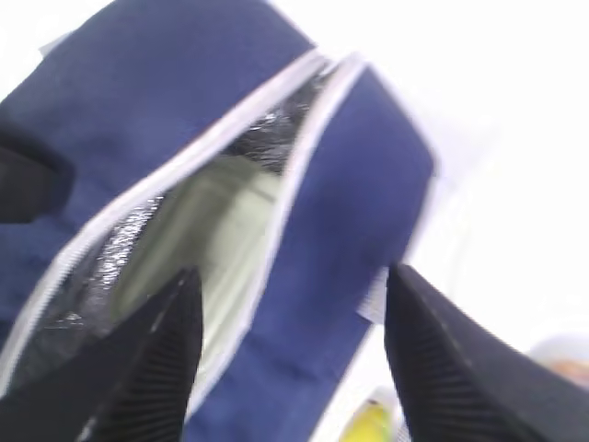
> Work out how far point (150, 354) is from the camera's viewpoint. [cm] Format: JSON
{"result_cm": 8.1}
